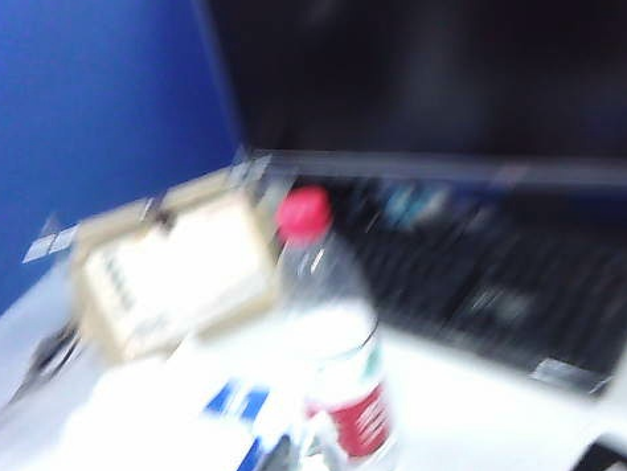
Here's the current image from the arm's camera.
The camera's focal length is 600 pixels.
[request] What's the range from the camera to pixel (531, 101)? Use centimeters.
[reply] 48
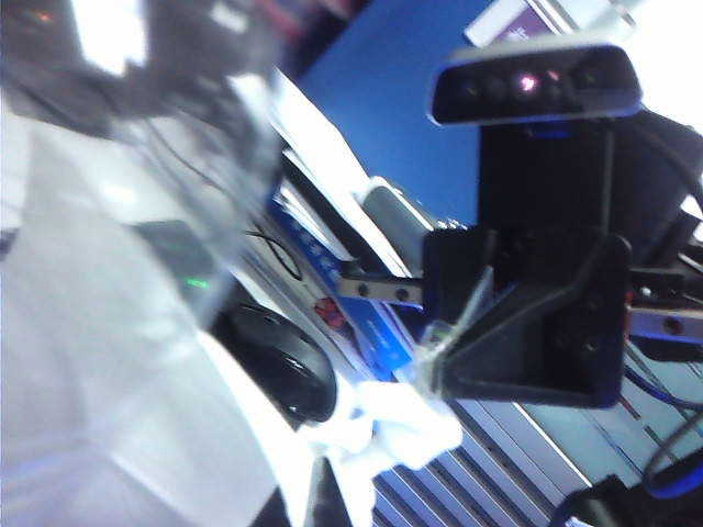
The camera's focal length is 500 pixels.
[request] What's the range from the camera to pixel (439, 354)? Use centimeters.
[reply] 13
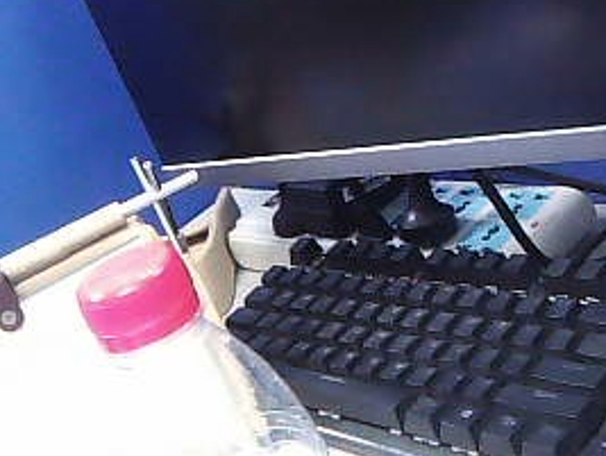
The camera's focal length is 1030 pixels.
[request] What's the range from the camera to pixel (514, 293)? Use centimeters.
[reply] 54
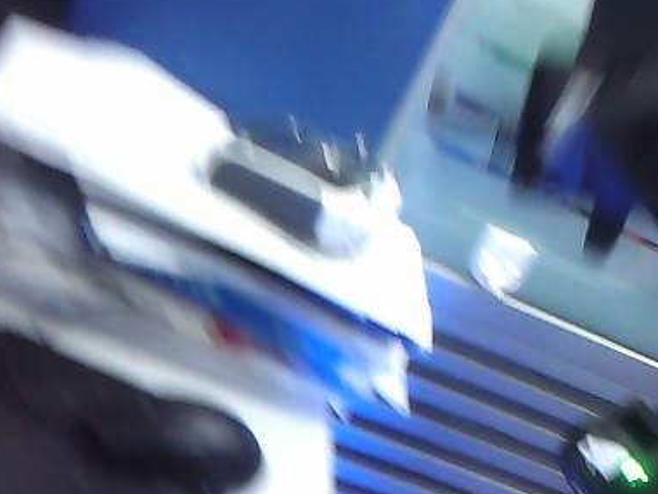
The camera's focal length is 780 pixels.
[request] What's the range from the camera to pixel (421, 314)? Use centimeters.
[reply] 64
